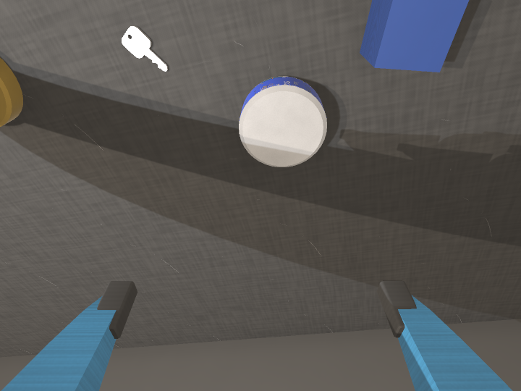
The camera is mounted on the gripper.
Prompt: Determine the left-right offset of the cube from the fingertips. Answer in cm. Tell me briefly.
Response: 11.2 centimetres to the right, roughly.

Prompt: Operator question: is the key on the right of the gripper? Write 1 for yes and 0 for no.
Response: 0

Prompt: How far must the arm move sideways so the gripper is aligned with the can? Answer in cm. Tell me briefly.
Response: Estimate: 2.3 centimetres to the right.

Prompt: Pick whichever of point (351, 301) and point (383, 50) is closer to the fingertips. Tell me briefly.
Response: The nearer one: point (383, 50).

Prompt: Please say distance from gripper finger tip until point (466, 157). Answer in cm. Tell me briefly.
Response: About 32.3 centimetres straight-line.

